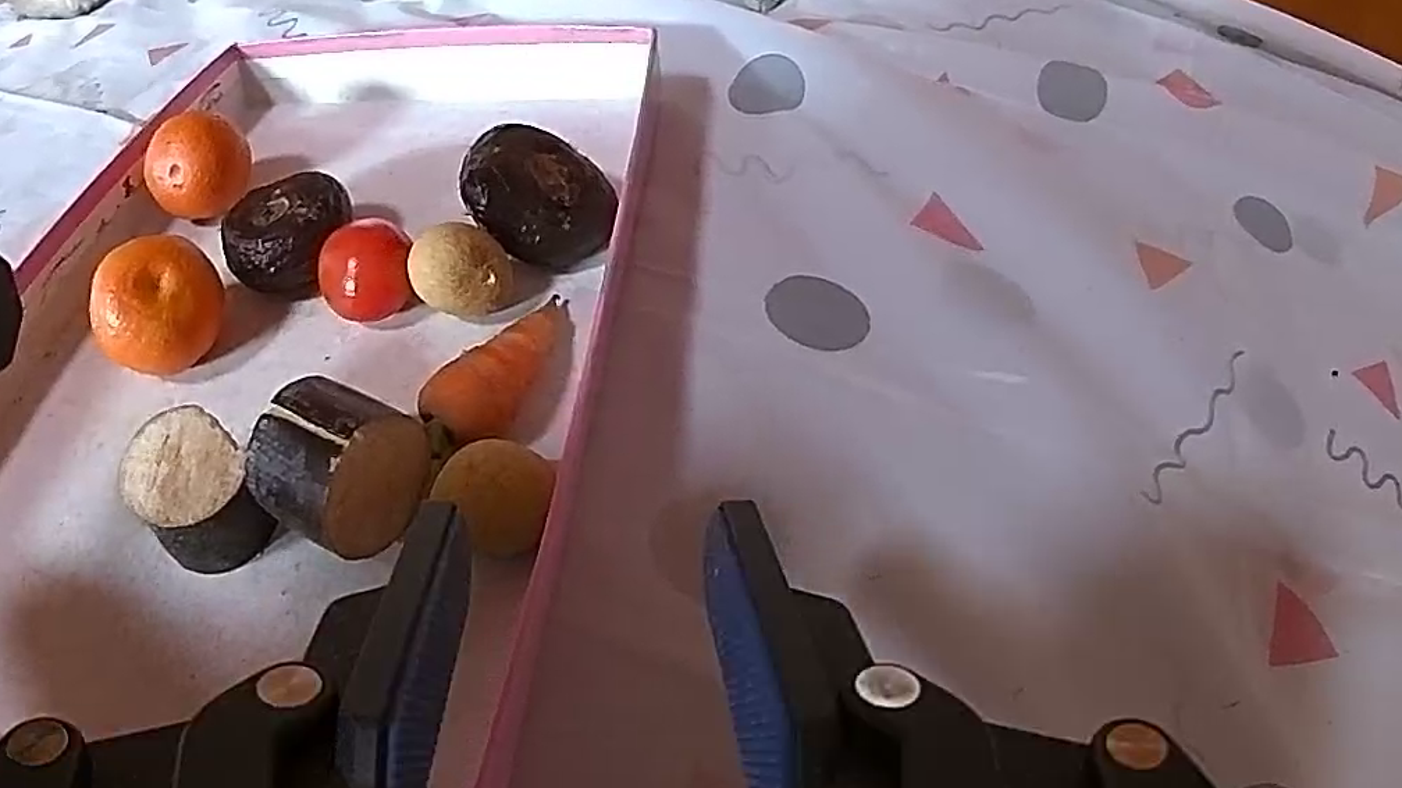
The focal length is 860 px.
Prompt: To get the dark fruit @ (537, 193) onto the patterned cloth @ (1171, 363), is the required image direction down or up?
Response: Down.

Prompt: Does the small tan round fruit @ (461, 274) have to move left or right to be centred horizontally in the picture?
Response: Right.

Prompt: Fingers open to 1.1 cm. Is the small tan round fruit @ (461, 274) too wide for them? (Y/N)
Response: Y.

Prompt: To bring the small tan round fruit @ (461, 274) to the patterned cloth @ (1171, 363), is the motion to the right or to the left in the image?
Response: Right.

